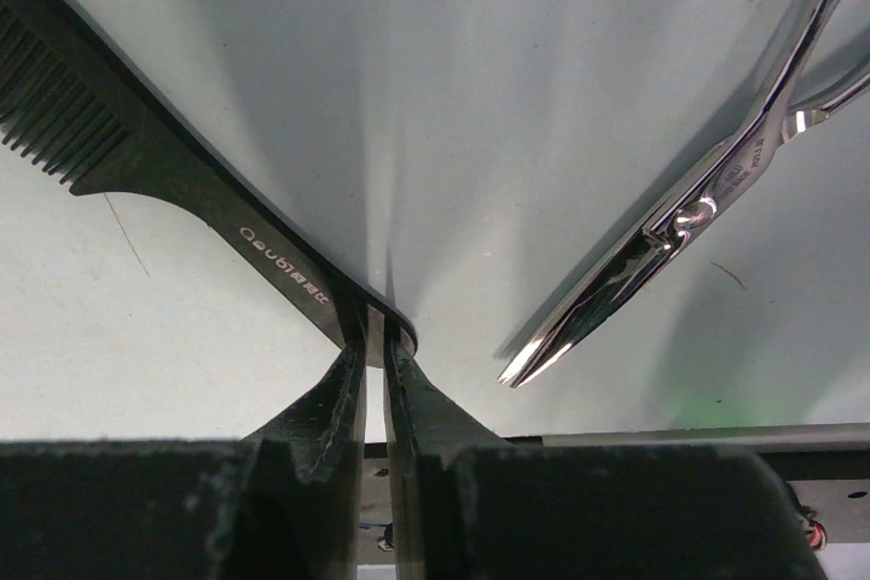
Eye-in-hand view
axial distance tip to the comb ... 0.01 m
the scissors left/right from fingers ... right 0.07 m
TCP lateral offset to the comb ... left 0.06 m
